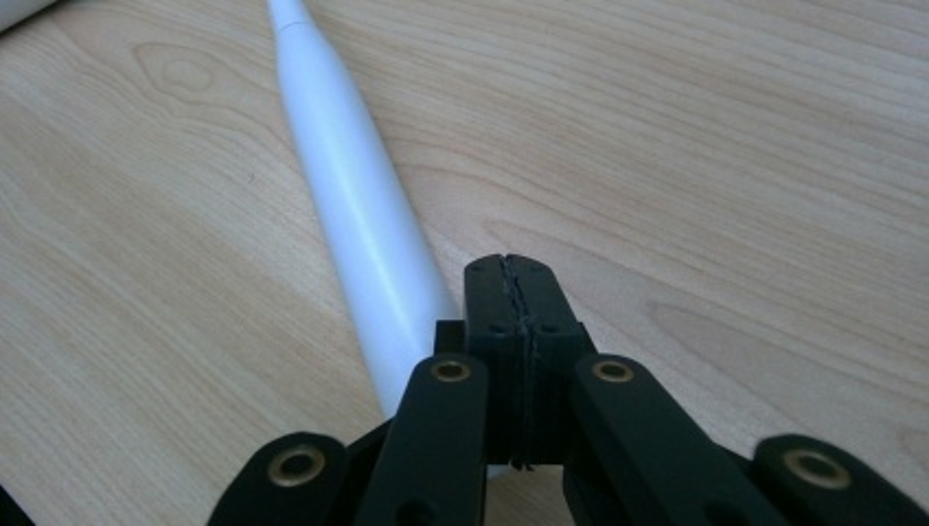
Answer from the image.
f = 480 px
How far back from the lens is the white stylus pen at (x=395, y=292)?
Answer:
12.0 cm.
